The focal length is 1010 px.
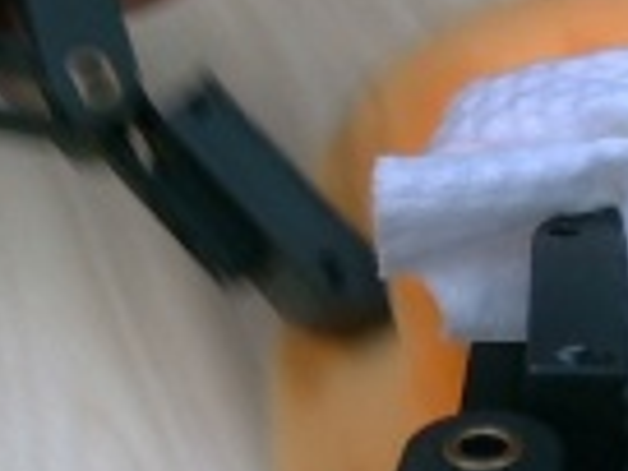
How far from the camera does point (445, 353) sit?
0.324ft

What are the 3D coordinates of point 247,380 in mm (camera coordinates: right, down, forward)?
(-13, 32, 232)

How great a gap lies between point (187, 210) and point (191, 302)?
113 millimetres

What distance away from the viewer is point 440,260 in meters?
0.099

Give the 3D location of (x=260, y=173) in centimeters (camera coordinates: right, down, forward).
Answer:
(-0.6, -0.8, 13.1)

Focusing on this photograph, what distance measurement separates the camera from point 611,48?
116 millimetres

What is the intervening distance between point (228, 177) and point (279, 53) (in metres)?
0.179

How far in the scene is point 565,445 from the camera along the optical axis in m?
0.071

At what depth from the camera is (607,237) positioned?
0.290 ft

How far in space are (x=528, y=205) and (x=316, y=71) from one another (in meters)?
0.205

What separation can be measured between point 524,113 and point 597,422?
0.045 meters

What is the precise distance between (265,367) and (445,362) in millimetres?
138

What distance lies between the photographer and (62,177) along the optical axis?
0.915 ft

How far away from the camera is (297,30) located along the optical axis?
30.8 centimetres

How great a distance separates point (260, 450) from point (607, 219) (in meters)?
0.142

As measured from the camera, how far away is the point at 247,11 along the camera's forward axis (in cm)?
31.7

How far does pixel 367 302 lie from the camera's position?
110 mm

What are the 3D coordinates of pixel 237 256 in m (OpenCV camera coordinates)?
(-0.009, 0.003, 0.133)
